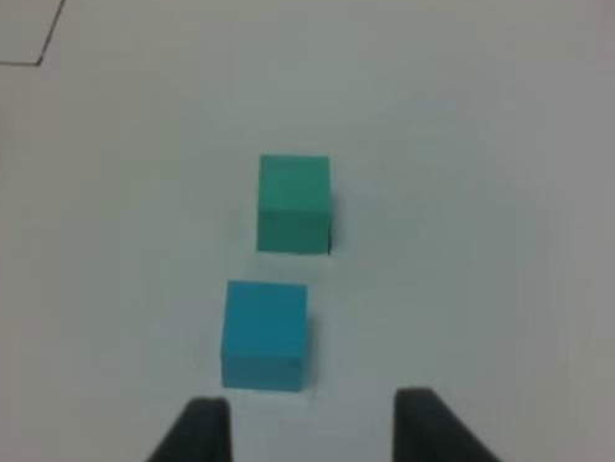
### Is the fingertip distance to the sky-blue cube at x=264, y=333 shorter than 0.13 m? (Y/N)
N

